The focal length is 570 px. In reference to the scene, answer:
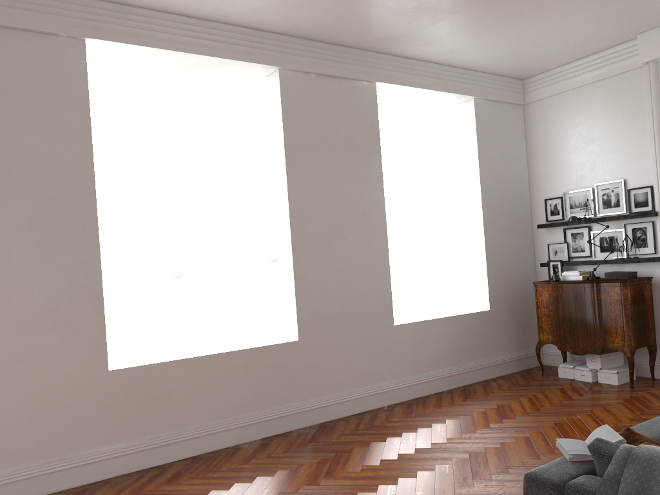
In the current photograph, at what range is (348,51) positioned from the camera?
6.27 metres

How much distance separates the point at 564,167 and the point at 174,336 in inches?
576

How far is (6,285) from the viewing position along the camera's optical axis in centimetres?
437

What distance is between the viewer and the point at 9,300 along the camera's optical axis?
4.38 meters

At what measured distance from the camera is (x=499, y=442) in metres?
4.88

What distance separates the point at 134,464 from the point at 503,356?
4.82 meters

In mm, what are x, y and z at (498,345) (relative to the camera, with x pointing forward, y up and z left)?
(7502, -1127, -2213)

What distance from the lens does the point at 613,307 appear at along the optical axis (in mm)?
6454

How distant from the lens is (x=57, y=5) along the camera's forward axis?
15.2ft

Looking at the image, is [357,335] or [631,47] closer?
[357,335]

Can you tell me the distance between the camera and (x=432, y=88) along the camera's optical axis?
6.99 metres

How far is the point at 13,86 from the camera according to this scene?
4.47 metres

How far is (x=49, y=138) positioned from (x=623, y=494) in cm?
455

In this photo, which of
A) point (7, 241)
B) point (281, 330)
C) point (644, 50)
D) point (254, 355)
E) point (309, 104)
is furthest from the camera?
point (281, 330)

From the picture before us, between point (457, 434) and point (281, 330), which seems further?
point (281, 330)

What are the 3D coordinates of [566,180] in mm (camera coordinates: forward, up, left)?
(7548, 1046, -3120)

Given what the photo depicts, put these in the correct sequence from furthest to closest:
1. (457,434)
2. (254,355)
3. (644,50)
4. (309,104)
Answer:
(644,50) > (309,104) > (254,355) > (457,434)

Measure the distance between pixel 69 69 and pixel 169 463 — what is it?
3.43 metres

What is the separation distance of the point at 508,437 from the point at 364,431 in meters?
1.33

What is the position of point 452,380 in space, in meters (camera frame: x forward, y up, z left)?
(6.98, -1.47, -1.50)

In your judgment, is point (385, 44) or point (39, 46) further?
point (385, 44)

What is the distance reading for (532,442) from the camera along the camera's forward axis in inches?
190

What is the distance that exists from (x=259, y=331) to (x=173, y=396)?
13705 mm
